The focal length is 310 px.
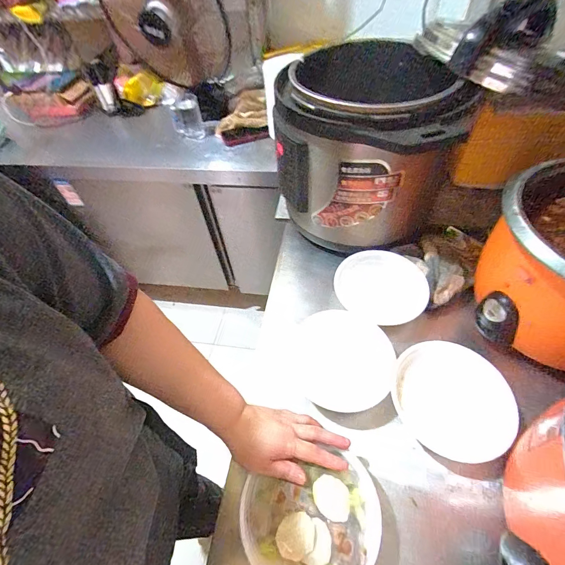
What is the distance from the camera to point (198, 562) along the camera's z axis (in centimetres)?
91.3

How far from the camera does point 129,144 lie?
1.137 m

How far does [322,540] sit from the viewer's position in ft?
1.143

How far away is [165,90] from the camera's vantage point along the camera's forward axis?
105.8 centimetres

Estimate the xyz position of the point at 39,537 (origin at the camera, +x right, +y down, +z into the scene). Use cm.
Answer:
(-13.4, 14.1, 17.3)

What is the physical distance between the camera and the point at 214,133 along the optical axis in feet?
3.154

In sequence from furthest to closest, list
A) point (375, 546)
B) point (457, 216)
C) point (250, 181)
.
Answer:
point (250, 181)
point (457, 216)
point (375, 546)

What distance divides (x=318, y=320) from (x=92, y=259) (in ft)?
1.163

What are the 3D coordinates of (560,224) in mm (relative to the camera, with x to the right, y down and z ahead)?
(400, -84, 449)

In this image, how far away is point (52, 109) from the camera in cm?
109.2

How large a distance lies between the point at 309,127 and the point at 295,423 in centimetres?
42.8

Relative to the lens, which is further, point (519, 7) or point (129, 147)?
point (129, 147)

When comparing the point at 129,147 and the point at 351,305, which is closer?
the point at 351,305

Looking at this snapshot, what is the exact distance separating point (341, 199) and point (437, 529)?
48.8cm

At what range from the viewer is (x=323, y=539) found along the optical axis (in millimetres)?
349

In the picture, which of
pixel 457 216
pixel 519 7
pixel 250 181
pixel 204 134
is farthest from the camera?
pixel 204 134

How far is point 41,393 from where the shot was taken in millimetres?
193

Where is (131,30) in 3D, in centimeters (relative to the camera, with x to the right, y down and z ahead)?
(-41.3, -68.9, 85.5)

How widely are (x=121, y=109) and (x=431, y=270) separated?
114.3 centimetres

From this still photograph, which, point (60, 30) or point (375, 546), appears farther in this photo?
point (60, 30)

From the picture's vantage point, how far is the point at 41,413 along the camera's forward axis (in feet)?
0.612

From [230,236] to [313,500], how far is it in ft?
2.866

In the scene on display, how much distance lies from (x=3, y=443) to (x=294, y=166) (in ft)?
1.706
